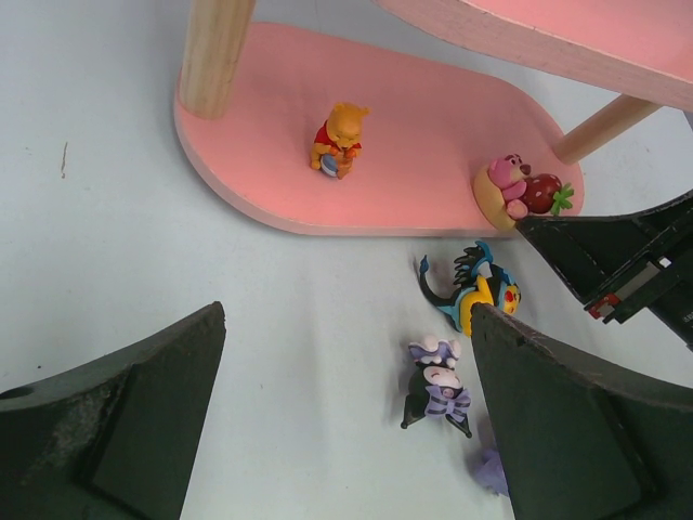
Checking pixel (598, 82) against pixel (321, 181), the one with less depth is pixel (598, 82).
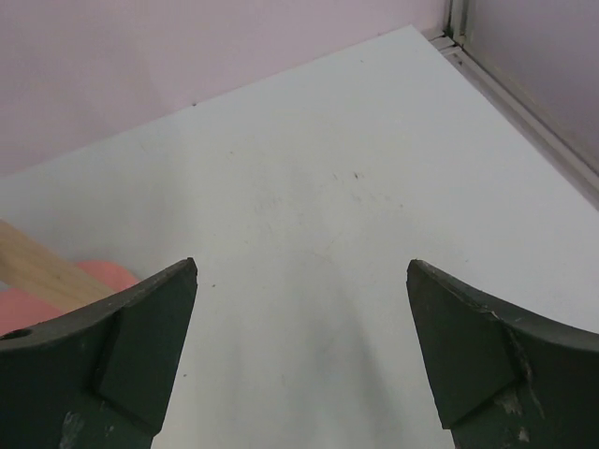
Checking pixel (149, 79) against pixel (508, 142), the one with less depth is pixel (508, 142).
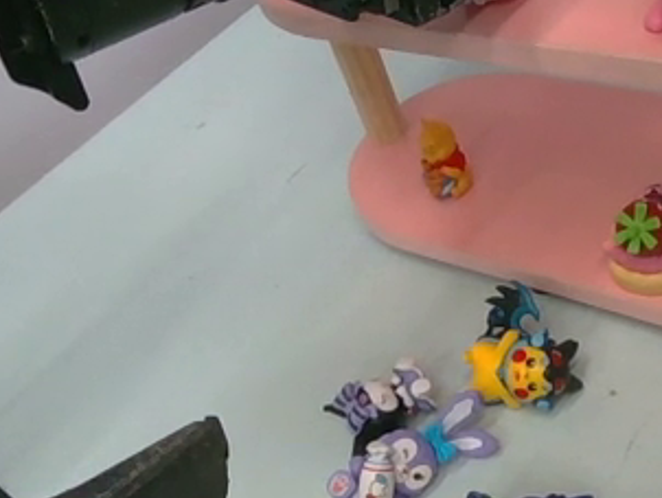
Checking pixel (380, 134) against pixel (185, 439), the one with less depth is pixel (185, 439).
